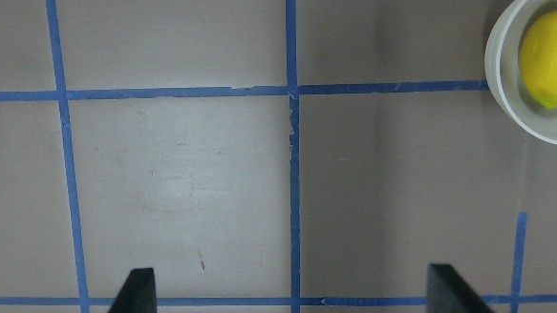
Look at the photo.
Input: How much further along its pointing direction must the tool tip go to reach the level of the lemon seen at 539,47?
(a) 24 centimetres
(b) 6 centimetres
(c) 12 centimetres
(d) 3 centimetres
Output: (a)
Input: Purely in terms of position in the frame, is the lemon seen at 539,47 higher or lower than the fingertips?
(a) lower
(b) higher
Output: (b)
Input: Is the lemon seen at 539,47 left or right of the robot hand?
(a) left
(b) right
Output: (b)
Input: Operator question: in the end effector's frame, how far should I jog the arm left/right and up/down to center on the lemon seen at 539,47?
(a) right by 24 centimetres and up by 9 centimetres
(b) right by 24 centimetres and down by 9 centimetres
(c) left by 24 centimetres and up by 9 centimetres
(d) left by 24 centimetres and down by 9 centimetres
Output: (a)
